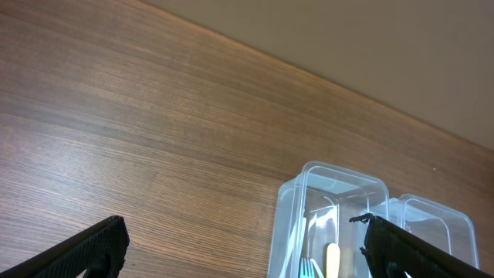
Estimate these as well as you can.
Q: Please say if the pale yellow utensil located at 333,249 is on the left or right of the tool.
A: right
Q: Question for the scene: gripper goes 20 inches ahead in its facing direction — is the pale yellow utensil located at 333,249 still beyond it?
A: no
